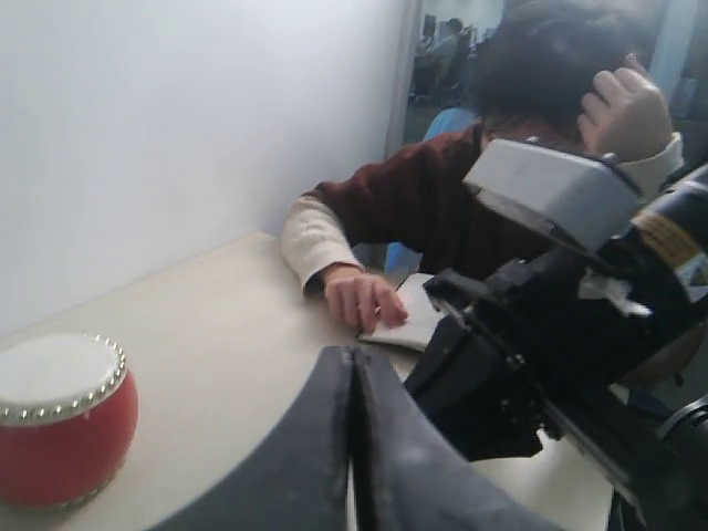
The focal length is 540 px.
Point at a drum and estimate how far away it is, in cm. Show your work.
Pixel: (68, 386)
Edges: (68, 334), (68, 503)
Apparent size = 503 − 334 = 169 px
Actual size ≈ 14.6 cm
Distance = focal length × actual size / apparent size = 540 × 14.6 / 169 = 46.7 cm
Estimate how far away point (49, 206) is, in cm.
69.3
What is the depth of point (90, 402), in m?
0.450
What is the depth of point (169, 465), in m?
0.524
